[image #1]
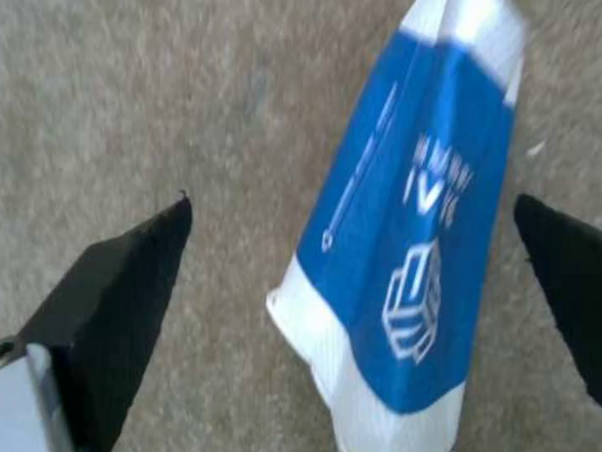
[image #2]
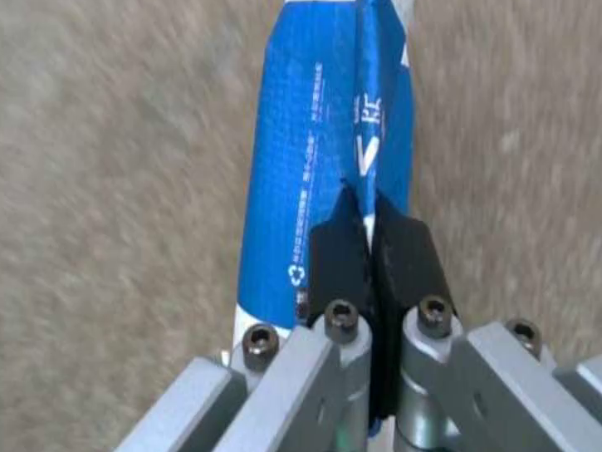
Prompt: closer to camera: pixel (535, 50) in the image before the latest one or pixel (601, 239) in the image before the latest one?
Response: pixel (601, 239) in the image before the latest one

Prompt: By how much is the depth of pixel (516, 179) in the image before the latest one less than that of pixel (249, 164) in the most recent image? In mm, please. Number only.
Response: 30

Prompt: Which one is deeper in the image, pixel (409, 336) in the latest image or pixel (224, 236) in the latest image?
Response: pixel (224, 236) in the latest image

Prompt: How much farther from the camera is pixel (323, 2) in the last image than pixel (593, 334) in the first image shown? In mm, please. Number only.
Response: 48

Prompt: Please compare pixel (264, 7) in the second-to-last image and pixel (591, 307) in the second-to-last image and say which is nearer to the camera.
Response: pixel (591, 307) in the second-to-last image

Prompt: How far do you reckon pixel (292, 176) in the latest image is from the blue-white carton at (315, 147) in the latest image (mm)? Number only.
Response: 10

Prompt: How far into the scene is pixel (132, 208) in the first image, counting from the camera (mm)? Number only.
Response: 199

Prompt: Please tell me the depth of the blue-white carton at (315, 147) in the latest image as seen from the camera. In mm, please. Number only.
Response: 134

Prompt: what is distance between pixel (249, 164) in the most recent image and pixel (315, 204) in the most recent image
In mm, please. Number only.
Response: 36

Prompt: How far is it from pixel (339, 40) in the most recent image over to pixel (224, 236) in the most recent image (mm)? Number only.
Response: 67

